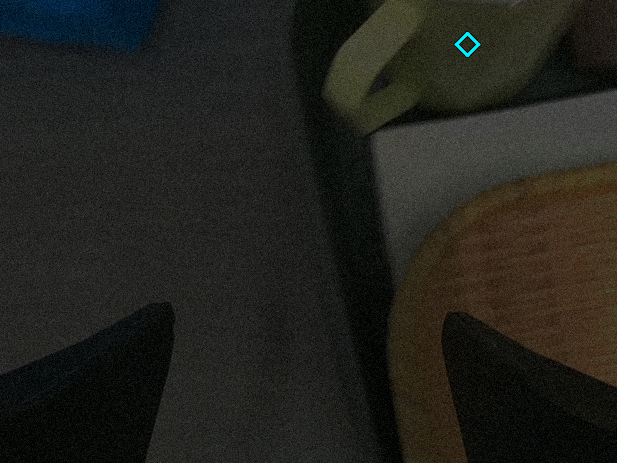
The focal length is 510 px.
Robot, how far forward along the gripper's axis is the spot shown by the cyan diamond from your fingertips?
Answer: approx. 8.5 centimeters
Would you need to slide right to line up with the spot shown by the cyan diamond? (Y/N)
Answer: Y
